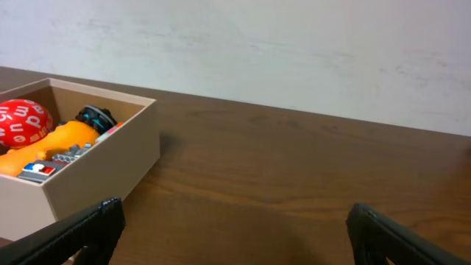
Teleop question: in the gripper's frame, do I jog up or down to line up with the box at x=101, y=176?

down

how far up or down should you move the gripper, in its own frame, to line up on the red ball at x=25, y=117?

32 millimeters down

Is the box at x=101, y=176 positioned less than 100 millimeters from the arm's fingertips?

no

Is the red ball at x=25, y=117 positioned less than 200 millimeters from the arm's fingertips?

no

